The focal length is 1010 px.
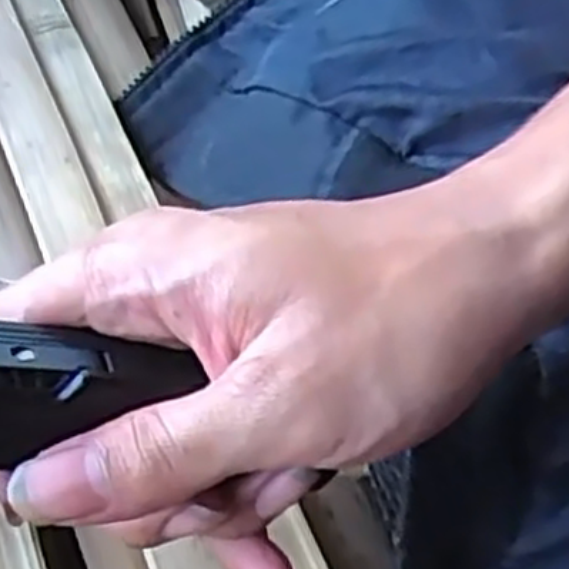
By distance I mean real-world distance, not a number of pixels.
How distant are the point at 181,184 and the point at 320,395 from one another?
0.672ft

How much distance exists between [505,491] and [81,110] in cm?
21.5

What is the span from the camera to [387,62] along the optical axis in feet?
1.149

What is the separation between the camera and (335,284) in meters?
0.217

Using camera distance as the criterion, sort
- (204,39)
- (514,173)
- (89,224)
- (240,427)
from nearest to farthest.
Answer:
(240,427)
(514,173)
(89,224)
(204,39)

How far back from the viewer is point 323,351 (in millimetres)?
211

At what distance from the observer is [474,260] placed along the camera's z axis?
228 millimetres

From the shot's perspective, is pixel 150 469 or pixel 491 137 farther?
pixel 491 137

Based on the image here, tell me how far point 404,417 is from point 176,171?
0.211 metres

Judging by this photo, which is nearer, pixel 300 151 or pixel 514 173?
pixel 514 173

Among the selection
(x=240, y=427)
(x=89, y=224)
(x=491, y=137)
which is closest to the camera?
(x=240, y=427)

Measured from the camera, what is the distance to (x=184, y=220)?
0.227 m

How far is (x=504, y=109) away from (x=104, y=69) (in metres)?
0.183

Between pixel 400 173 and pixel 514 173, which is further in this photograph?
pixel 400 173

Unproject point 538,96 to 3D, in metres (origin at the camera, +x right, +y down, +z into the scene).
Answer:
(0.082, -0.061, 0.331)

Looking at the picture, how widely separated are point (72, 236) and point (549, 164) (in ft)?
0.599

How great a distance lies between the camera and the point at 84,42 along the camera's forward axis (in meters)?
0.429

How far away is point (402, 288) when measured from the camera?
0.719 ft

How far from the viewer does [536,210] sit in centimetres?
23.8

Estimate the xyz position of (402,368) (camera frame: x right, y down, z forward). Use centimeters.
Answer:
(2.4, 1.7, 21.5)

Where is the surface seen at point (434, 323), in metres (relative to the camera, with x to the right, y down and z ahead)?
(0.031, 0.008, 0.219)

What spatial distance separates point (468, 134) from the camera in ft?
1.093

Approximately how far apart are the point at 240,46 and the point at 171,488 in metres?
0.248
